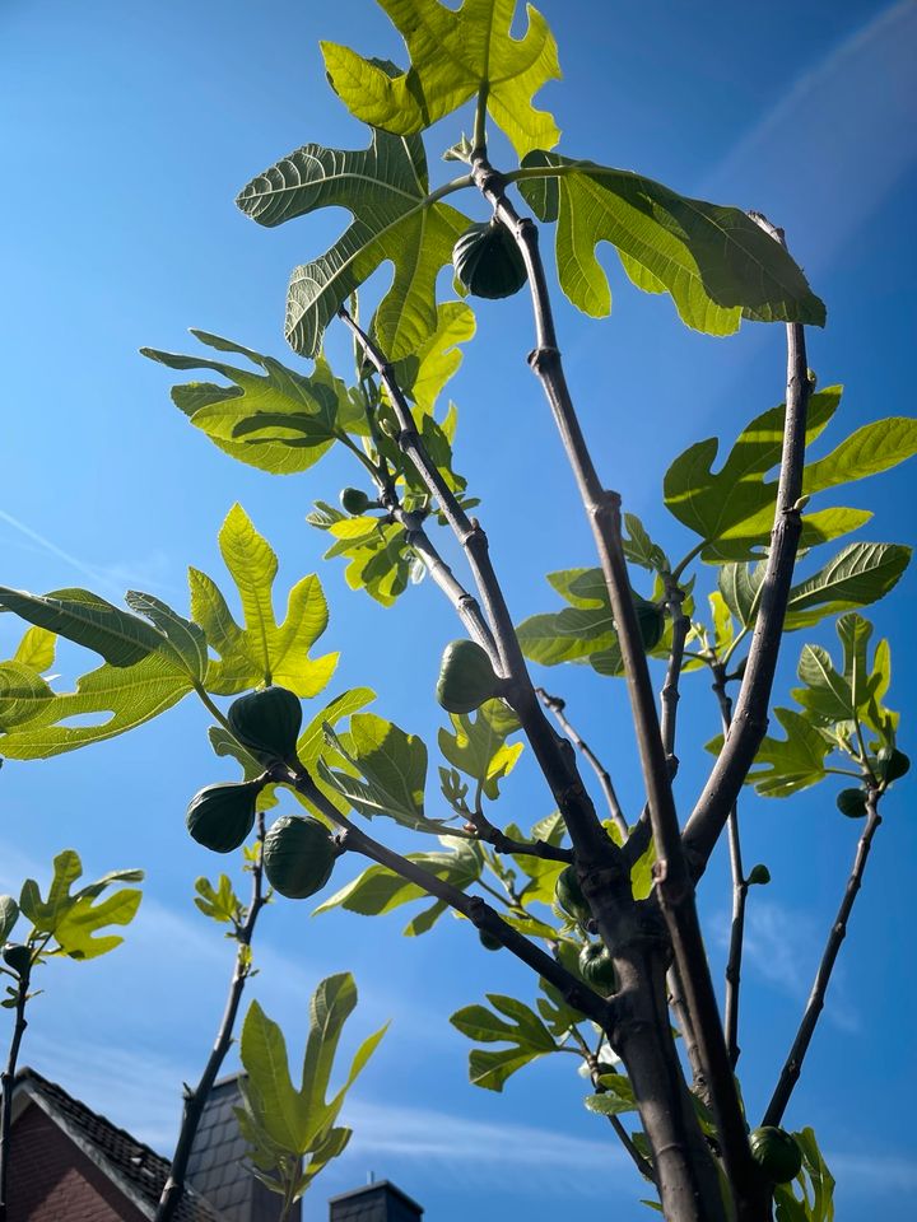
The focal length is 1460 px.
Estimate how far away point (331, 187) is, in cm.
68.4
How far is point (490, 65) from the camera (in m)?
0.666
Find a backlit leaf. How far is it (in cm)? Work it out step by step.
Pixel: (664, 247)
Opposite edges: (518, 186), (824, 313)
Apparent size = √((824 - 518)² + (313 - 186)²) = 331 px
Real size ≈ 15.1 cm
Depth = focal length · real size / apparent size = 1460 · 15.1 / 331 = 66.6 cm
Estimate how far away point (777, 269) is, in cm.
60.4
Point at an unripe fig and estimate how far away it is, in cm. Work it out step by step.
Pixel: (298, 856)
Opposite edges: (297, 899), (299, 815)
Apparent size = √((299 - 297)² + (899 - 815)²) = 84 px
Real size ≈ 3.7 cm
Depth = focal length · real size / apparent size = 1460 · 3.7 / 84 = 64.3 cm
